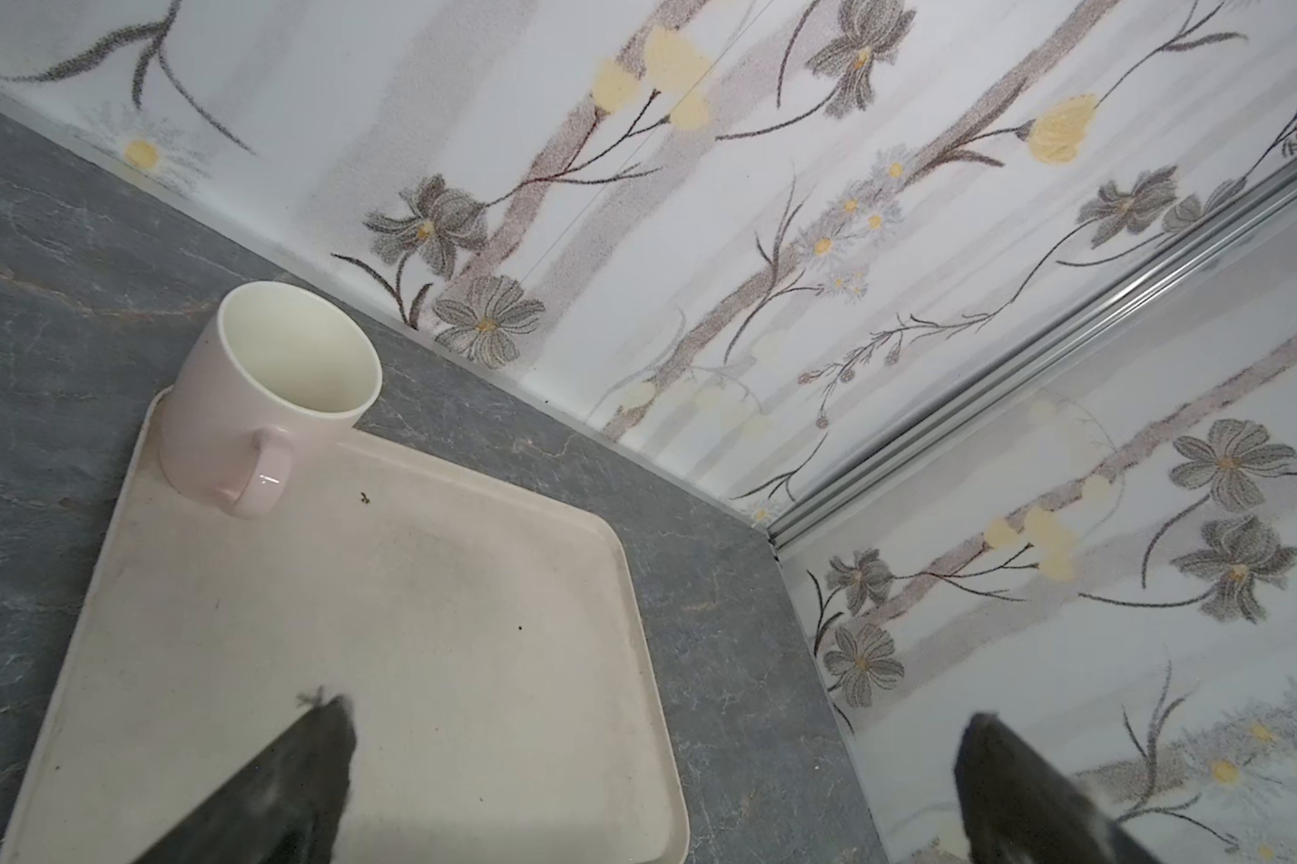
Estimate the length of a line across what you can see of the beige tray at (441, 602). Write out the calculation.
Physical span ≈ 37.0 cm
Edge pixels: (62, 669), (651, 669)
Span in pixels = 651 - 62 = 589 px
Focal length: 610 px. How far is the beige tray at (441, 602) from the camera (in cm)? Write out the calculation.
Depth = focal length × physical span / span in pixels = 610 × 37.0 / 589 = 38.3 cm
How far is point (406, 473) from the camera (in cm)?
43.9
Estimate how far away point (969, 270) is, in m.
0.735
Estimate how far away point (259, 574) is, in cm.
32.2
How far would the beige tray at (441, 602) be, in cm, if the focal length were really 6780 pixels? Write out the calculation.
Depth = focal length × physical span / span in pixels = 6780 × 37.0 / 589 = 425.9 cm
